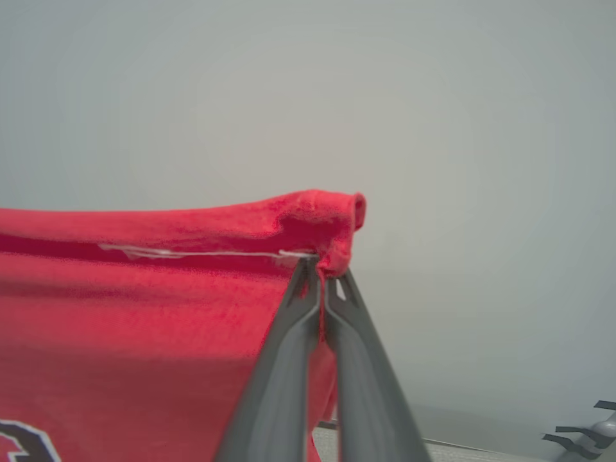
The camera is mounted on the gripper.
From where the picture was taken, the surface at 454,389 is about 51.1 centimetres away.
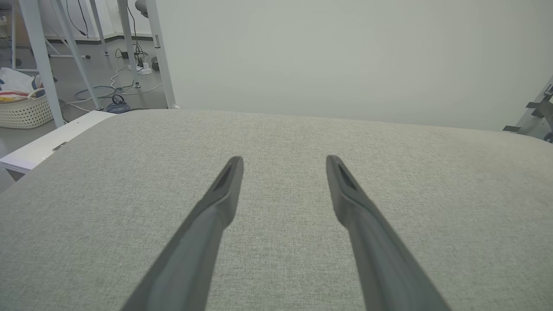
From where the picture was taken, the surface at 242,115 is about 44.1 centimetres away.
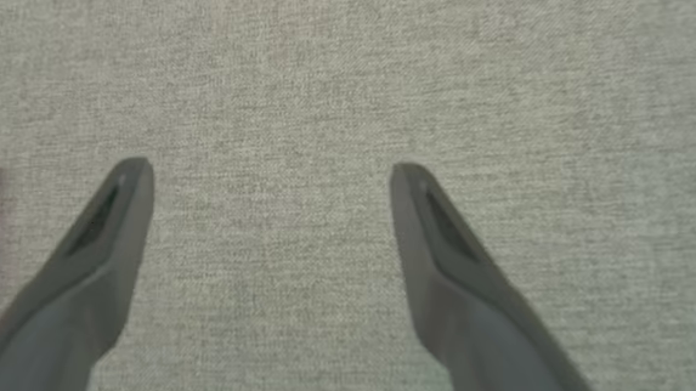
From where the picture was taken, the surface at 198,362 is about 16.0 centimetres away.
